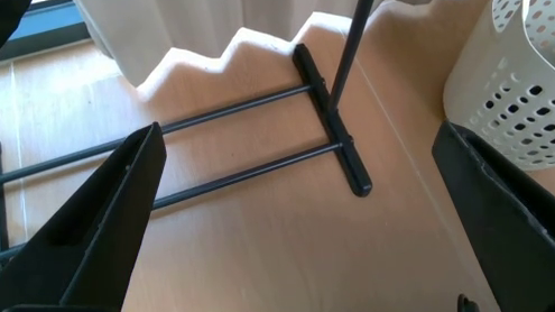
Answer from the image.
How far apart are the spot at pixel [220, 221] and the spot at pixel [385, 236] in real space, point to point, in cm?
34.3 cm
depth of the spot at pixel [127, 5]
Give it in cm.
68.0 cm
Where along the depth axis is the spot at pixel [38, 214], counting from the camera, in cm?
76.4 cm
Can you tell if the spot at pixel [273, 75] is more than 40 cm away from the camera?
yep
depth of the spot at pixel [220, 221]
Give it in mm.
765 mm
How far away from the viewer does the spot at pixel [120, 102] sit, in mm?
864 mm
